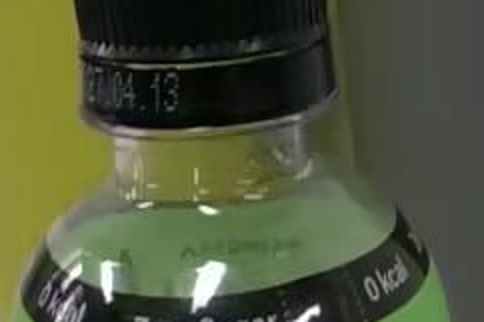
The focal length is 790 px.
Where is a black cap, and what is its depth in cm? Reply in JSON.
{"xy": [241, 17], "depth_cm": 8.3}
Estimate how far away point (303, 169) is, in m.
0.096
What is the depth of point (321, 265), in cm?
9.0
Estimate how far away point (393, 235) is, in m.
0.099
